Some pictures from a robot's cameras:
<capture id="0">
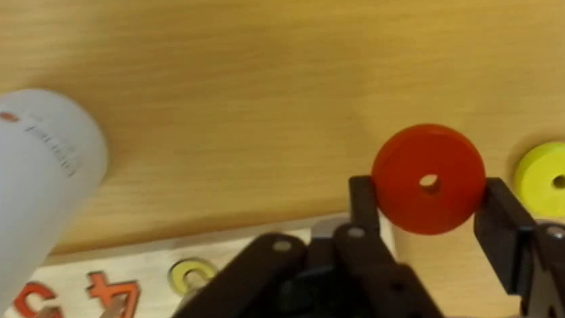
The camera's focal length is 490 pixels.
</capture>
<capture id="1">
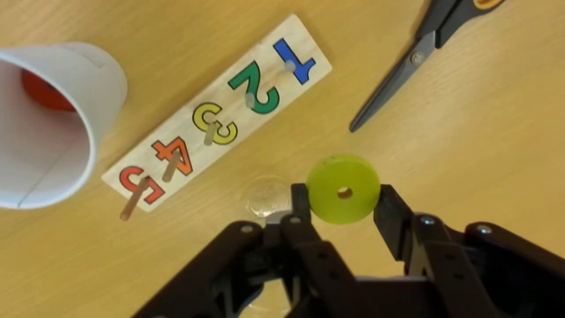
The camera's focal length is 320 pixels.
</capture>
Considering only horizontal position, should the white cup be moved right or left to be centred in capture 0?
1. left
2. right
2
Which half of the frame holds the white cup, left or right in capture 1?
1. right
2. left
2
